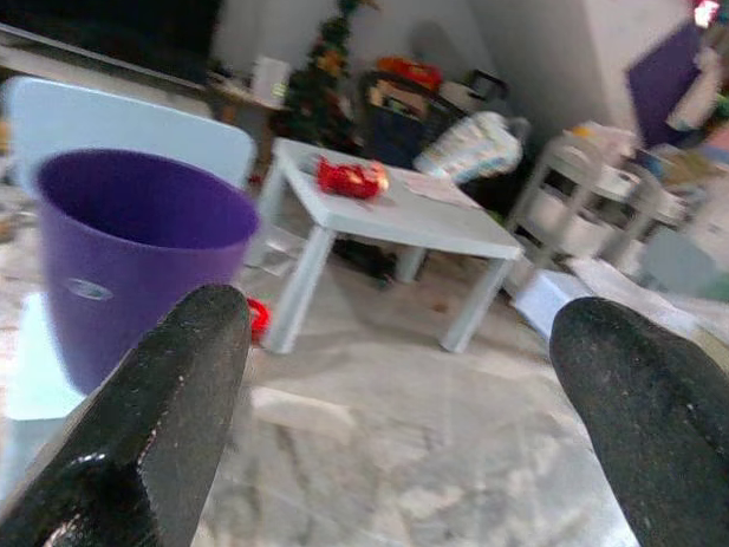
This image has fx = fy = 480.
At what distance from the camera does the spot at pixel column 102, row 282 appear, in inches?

Close to 22.0 inches.

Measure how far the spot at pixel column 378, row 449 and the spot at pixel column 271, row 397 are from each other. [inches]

Looks like 11.7 inches.

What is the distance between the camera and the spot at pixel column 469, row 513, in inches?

It's 44.5 inches away.

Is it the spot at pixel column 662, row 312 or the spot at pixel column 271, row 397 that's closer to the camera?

Looks like the spot at pixel column 662, row 312.

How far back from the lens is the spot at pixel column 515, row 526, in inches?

45.2 inches or so.

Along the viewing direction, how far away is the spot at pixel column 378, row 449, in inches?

46.8 inches or so.

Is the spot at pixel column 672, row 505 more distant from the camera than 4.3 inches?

no

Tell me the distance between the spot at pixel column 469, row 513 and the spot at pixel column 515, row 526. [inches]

I get 4.9 inches.

